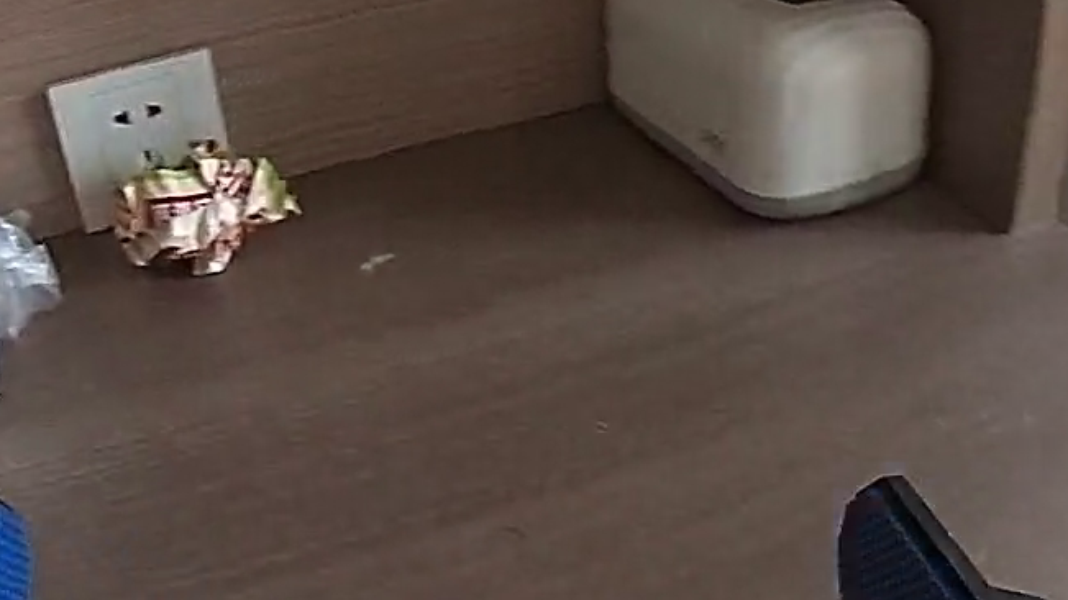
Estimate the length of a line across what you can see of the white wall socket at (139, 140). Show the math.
Physical size ~ 8.5 cm
Edge pixels: (65, 160), (222, 118)
Apparent size = sqrt((222 - 65)**2 + (160 - 118)**2) = 163 px
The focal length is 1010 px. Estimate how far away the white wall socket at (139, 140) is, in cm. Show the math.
Distance = focal length * physical size / apparent size = 1010 * 8.5 / 163 = 52.7 cm
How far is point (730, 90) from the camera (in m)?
0.441
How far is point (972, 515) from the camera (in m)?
0.284
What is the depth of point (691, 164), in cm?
49.4
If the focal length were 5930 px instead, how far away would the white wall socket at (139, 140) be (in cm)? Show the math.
Distance = focal length * physical size / apparent size = 5930 * 8.5 / 163 = 309.2 cm
